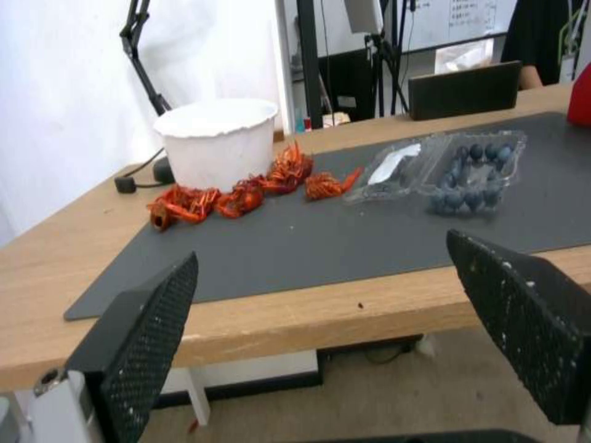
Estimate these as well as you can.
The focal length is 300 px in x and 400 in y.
Query: How much distance separates the camera from the lid at column 394, row 168, in centimeters?
Result: approximately 41.7 centimeters
Query: is the camera less than 10 centimeters away from pixel column 148, row 370
Return a boolean.
Result: true
Query: Estimate the camera's range to pixel column 194, row 107. I need it in centimeters.
Result: approximately 63.3 centimeters
Query: Let me know the depth of pixel column 156, row 344. I need it in centimeters.
Result: approximately 8.8 centimeters
Query: Which is the more faraway one, pixel column 491, row 231 or pixel column 336, row 373?
Result: pixel column 336, row 373
